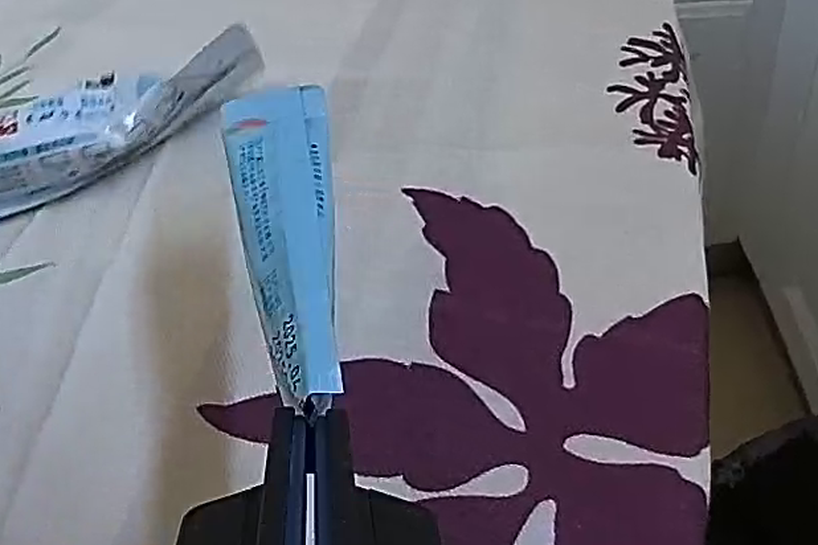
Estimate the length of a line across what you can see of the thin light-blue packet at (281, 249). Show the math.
Actual size ≈ 1.5 cm
Edges: (245, 252), (333, 246)
Size in pixels = √((333 - 245)² + (252 - 246)²) = 88 px
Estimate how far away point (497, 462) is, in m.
0.151
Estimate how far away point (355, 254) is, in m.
0.199
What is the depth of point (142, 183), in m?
0.235
